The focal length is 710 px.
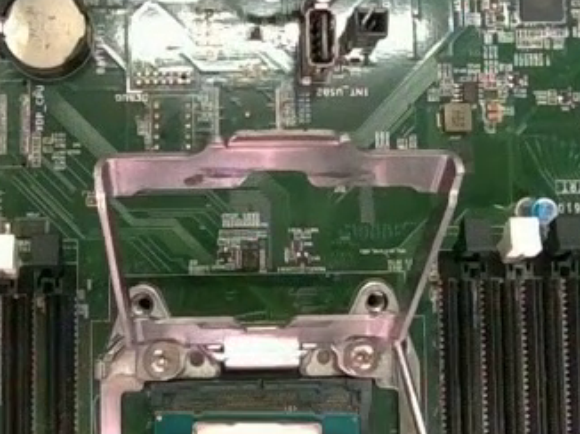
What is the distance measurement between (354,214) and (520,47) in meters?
0.059

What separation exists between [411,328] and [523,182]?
0.150 ft

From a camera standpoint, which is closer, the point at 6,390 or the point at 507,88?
the point at 6,390

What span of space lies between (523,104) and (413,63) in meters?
0.029

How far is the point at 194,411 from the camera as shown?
154 mm

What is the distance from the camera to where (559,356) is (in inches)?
6.78

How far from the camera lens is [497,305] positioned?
172mm

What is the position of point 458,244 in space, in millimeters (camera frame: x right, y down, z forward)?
(38, 6, 164)

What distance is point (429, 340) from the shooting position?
0.172 metres

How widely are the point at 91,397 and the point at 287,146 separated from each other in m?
0.076

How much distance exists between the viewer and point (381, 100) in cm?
17.7

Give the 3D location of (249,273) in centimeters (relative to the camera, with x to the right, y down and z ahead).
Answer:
(-1.0, 1.4, 17.0)

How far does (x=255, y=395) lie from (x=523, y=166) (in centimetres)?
8.6

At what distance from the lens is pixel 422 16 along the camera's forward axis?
179 mm

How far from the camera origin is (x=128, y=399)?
162 millimetres

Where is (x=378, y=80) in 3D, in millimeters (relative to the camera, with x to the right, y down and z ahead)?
(21, -34, 177)

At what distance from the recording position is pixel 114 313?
0.164m

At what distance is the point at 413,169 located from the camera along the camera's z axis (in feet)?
0.578

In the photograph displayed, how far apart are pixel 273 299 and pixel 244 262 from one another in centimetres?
1.1
